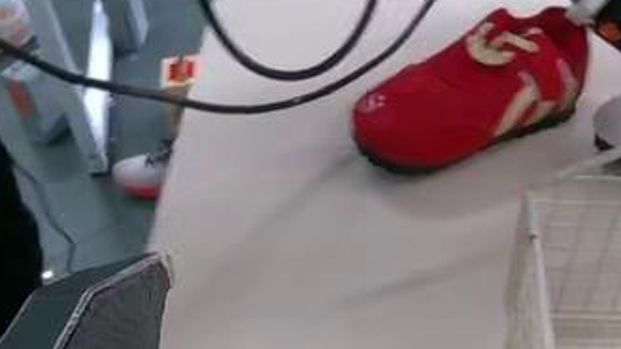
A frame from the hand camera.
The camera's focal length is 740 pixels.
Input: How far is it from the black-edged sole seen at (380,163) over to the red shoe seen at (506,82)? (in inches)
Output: About 3.4 in
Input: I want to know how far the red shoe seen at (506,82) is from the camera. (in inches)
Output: About 16.5 in
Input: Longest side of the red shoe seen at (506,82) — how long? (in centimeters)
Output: About 14.9 cm
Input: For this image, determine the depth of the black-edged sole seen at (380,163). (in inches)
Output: About 16.8 in
